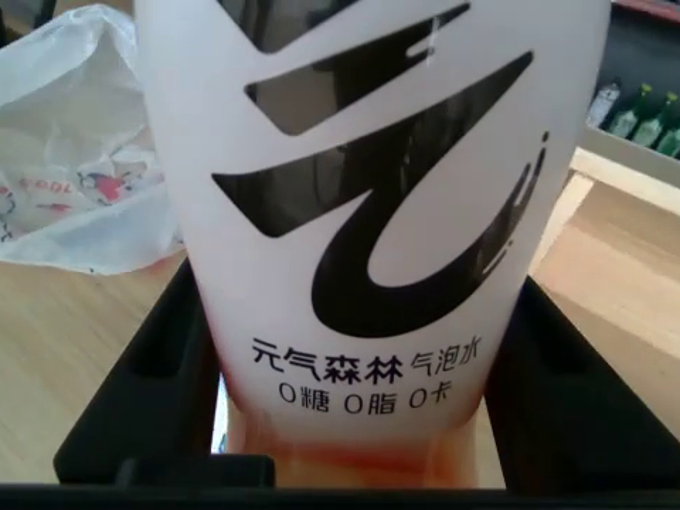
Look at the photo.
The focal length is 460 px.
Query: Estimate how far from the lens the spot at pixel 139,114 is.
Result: 530 mm
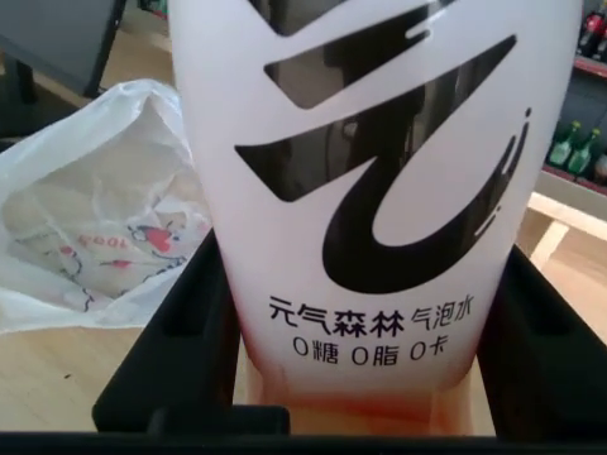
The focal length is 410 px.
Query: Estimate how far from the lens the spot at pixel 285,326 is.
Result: 80 mm
